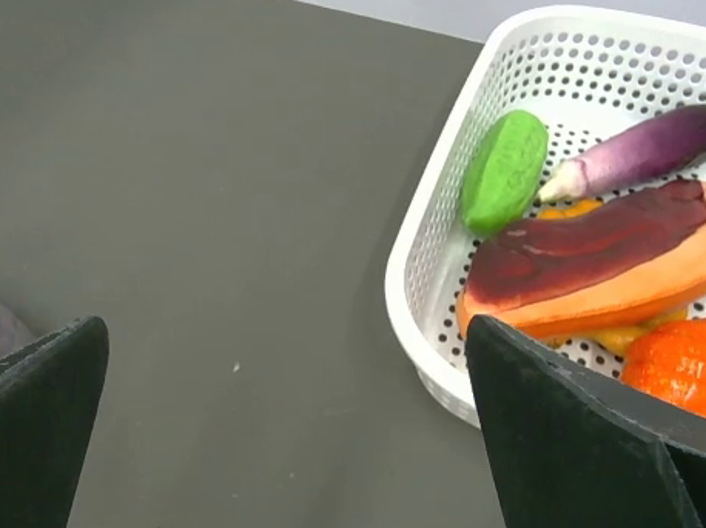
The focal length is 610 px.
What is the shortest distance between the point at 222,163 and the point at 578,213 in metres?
0.28

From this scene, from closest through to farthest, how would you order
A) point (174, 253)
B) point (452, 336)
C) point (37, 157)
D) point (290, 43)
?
point (452, 336)
point (174, 253)
point (37, 157)
point (290, 43)

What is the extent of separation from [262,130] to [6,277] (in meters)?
0.24

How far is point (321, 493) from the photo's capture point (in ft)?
1.14

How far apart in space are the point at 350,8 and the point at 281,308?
363mm

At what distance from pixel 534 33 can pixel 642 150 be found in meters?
0.12

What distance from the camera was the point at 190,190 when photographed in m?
0.48

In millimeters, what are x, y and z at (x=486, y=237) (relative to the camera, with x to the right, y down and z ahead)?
(91, -18, 424)

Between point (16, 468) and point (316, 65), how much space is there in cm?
52.3

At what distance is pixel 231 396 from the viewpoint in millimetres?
378

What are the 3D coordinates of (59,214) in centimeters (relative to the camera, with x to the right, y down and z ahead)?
(-23.2, -3.9, 45.7)

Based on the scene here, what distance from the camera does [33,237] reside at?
0.44m

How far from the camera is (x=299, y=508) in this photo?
0.34m

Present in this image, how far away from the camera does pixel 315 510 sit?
342 mm

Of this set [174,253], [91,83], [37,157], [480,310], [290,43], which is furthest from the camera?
[290,43]

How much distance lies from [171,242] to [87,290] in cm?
7.0

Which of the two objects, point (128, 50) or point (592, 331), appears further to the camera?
point (128, 50)

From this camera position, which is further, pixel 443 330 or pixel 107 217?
pixel 107 217

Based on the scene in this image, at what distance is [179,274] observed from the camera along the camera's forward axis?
43.0 centimetres

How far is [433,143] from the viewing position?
1.681ft

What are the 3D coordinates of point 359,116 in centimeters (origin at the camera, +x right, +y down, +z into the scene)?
(0.5, -13.0, 53.1)

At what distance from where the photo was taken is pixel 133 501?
0.34m

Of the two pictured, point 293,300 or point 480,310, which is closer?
point 480,310
